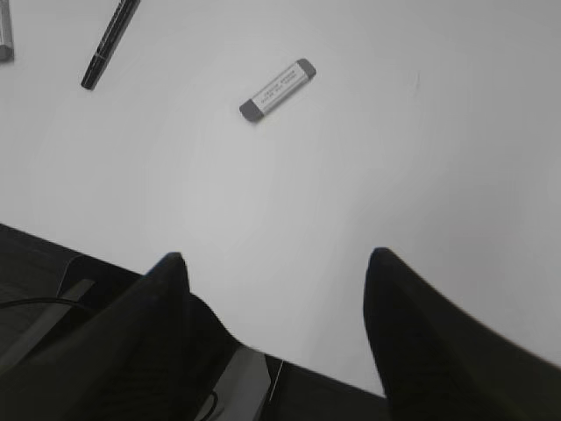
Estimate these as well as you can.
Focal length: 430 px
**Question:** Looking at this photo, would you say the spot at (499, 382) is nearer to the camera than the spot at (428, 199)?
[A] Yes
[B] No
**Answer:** A

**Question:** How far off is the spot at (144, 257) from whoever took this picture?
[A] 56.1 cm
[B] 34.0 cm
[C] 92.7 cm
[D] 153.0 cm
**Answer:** B

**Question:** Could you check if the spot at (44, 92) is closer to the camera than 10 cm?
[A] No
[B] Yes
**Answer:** A

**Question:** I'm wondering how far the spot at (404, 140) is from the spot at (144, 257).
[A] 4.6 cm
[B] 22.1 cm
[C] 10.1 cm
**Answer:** B

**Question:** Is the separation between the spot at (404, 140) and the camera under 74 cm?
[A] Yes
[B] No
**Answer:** A

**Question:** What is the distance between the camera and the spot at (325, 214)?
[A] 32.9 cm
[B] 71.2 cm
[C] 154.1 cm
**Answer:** A

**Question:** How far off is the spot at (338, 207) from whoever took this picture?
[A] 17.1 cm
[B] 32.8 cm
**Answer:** B

